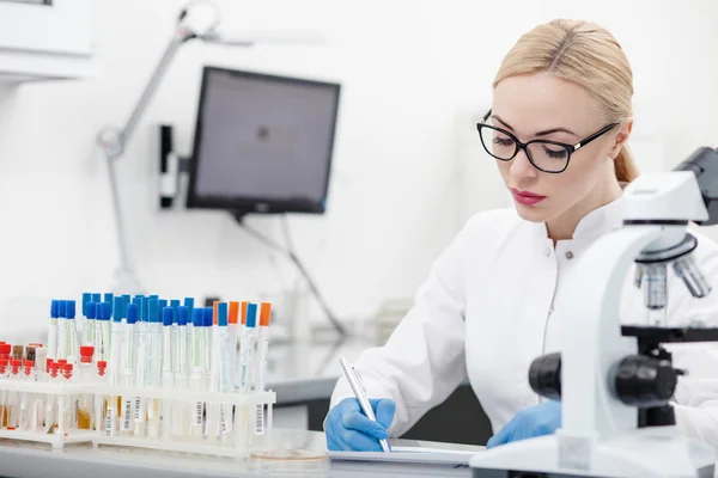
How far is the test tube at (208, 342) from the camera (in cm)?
201.8
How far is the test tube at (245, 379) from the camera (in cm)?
199.4
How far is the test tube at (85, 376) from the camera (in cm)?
206.0
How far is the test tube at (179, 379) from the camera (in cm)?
202.0
